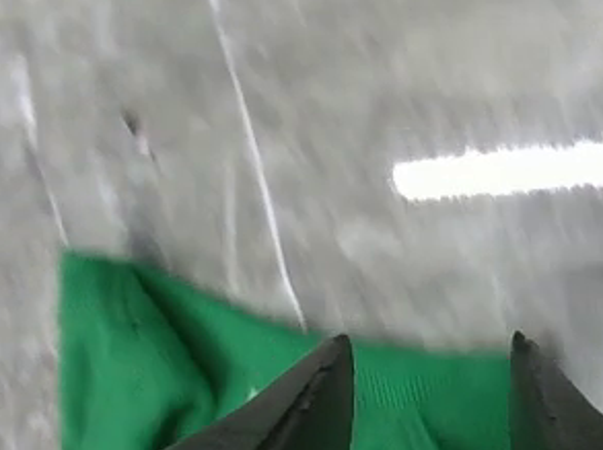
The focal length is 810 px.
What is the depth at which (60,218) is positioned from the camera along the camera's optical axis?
29.7 cm

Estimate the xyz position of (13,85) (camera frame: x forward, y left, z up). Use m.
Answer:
(0.303, 0.097, 0.048)

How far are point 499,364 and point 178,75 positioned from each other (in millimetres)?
126

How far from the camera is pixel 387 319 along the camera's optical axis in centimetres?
20.7

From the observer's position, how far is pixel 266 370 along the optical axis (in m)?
0.236

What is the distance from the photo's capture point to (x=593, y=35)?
0.160 metres

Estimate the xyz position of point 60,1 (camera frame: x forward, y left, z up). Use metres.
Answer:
(0.278, 0.075, 0.071)

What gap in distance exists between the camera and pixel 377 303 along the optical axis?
0.209 m

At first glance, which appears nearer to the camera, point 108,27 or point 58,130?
point 108,27

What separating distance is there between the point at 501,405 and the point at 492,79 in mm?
76

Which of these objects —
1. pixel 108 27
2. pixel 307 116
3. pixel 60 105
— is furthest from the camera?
pixel 60 105

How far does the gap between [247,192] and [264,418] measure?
0.441 feet

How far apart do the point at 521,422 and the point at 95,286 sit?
0.177 m

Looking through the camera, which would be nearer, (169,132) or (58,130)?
(169,132)

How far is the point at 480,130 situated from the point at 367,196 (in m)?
0.037

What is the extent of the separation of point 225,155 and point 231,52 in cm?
2.9

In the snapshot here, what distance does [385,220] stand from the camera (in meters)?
0.203

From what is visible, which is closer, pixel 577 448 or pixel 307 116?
pixel 577 448

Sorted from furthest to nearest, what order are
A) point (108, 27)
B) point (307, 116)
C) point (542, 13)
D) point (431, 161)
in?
point (108, 27), point (307, 116), point (431, 161), point (542, 13)

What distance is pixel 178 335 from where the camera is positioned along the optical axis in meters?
0.257

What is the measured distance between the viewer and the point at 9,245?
0.322 metres

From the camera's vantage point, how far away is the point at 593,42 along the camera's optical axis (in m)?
0.160

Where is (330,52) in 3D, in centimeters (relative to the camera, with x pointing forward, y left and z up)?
(20.7, -0.8, 4.3)
